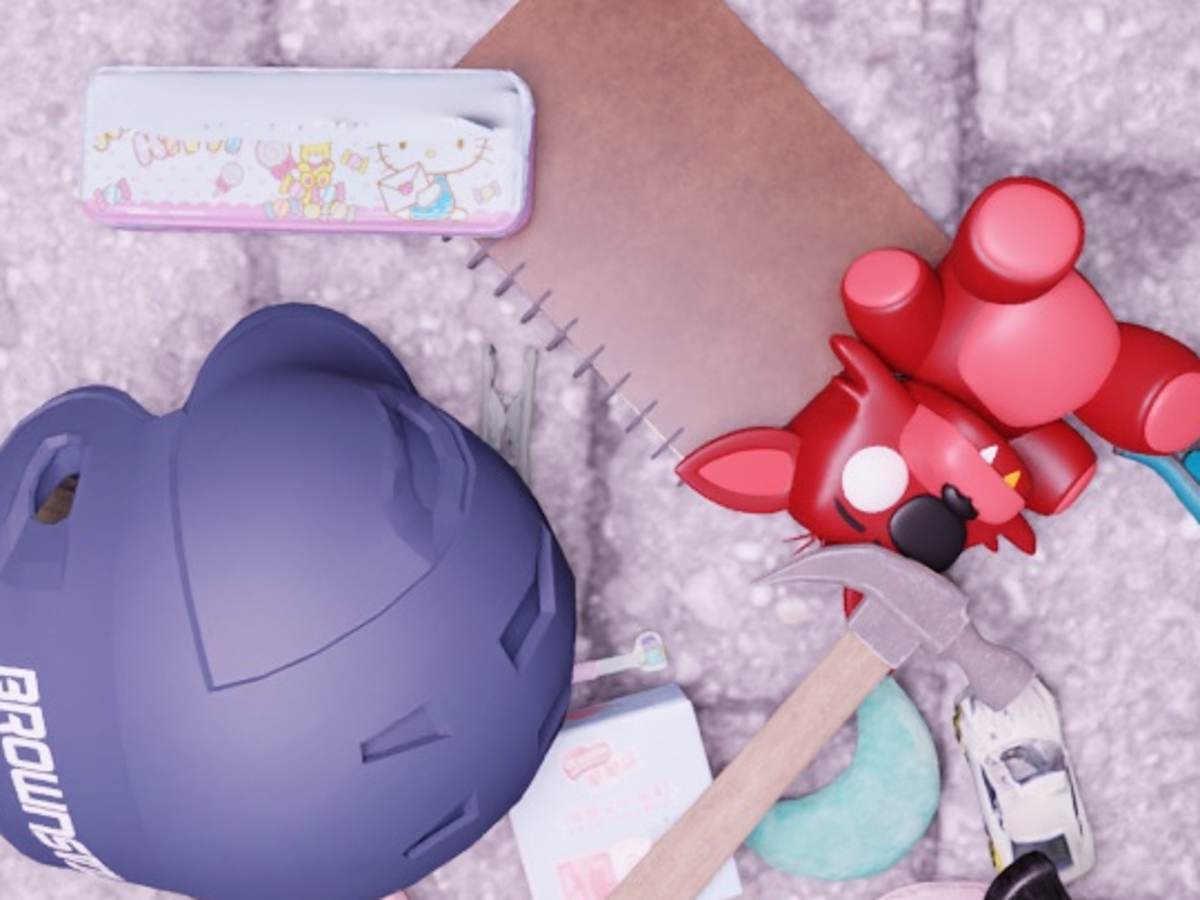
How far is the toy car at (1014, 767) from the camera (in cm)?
96.0
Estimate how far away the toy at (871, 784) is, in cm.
96.2
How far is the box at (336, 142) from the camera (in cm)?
92.9
